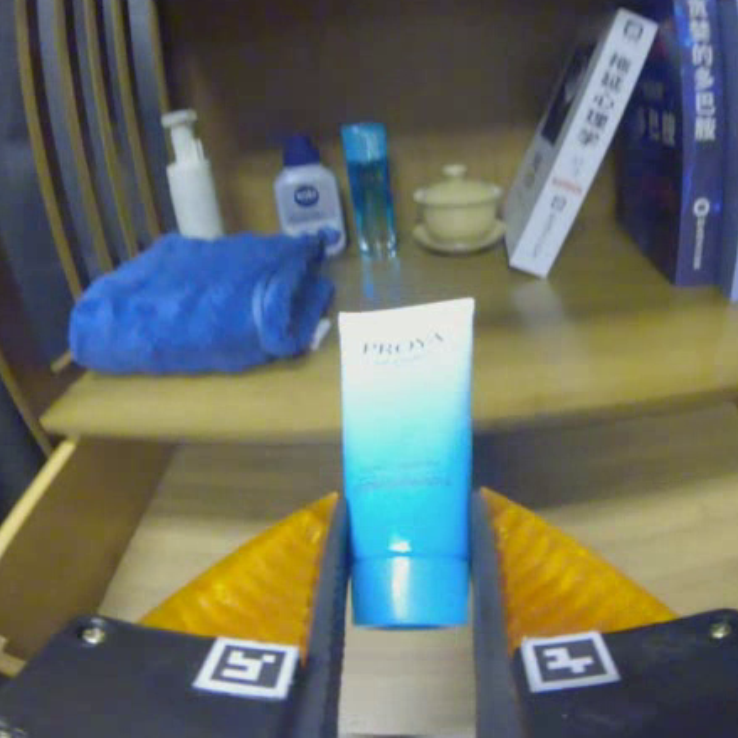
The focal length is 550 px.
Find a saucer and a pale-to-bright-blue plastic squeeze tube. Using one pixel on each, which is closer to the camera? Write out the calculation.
Saucer: at (459, 244), depth: about 49.7 cm
Pale-to-bright-blue plastic squeeze tube: at (407, 448), depth: about 14.3 cm
Compare the depths: 14.3 < 49.7
Closer: pale-to-bright-blue plastic squeeze tube
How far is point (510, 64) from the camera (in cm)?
51.9
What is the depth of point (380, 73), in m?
0.52
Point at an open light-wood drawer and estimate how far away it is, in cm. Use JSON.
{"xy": [669, 506], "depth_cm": 32.0}
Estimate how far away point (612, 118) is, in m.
0.38
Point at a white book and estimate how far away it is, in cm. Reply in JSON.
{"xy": [577, 145], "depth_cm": 39.0}
